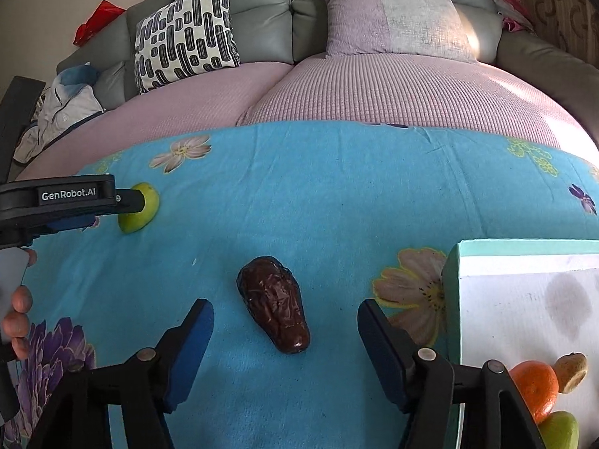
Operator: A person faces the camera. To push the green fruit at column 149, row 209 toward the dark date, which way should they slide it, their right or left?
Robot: left
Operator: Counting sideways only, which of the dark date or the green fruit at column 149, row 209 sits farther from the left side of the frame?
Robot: the dark date
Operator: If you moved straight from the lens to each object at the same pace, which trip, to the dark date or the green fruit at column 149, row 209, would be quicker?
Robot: the dark date
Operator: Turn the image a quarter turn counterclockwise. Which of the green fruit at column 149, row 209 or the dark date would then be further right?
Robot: the dark date
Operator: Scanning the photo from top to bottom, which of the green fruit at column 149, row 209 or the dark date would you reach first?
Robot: the green fruit
